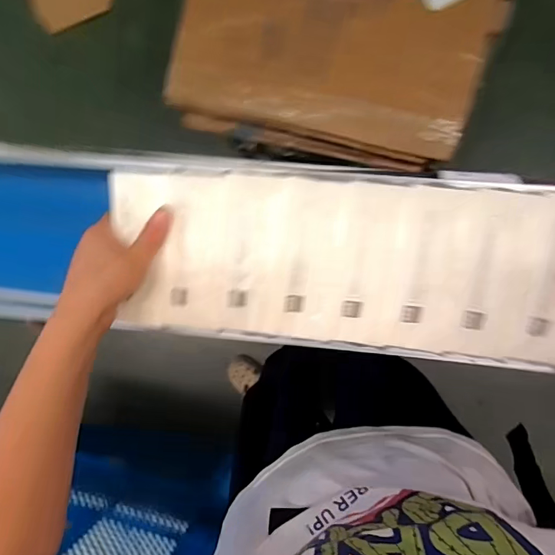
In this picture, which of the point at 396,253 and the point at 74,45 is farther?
the point at 74,45

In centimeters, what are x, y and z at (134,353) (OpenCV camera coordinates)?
(-49.5, 26.7, 152.4)

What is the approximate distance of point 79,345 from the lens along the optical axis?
14.41 inches

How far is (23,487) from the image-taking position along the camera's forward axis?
1.022ft

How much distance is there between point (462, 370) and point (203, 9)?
1.019 meters

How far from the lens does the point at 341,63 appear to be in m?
0.836

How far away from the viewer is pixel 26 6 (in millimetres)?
1643

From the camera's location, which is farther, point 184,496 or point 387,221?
point 184,496

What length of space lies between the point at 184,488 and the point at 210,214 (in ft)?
4.094

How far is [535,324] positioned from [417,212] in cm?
13.7

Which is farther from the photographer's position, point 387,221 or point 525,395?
point 525,395

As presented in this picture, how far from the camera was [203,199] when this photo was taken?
404 mm

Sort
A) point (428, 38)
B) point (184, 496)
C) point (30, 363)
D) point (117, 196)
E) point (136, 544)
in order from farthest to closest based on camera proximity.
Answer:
point (184, 496) → point (428, 38) → point (136, 544) → point (117, 196) → point (30, 363)

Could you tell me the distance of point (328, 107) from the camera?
85.4 cm

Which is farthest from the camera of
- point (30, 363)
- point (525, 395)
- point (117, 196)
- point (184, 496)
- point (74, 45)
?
point (74, 45)

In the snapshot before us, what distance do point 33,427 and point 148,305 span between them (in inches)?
5.47

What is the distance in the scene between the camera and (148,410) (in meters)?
1.500

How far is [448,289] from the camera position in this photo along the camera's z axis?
377 mm

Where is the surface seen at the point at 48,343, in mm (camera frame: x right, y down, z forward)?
(-184, 54, 355)

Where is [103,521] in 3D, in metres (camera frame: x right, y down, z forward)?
(-0.318, 0.446, 0.771)

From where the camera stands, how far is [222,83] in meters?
0.896

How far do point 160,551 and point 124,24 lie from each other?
151.0 centimetres

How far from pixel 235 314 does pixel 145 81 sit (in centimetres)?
131.1
